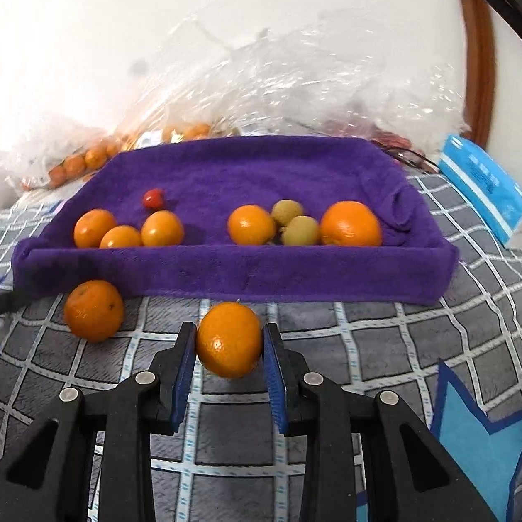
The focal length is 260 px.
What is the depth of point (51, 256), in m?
0.16
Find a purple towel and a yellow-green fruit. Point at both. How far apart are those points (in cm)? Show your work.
Purple towel: at (207, 178), depth: about 28.0 cm
Yellow-green fruit: at (301, 232), depth: about 16.7 cm
Gap across the image: about 10.7 cm
Depth gap = 28.0 - 16.7 = 11.3 cm
Straight-line distance = sqrt(gap across the image^2 + depth gap^2) = sqrt(10.7^2 + 11.3^2) = 15.6 cm
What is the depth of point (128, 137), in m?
0.38
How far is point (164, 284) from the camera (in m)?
0.16
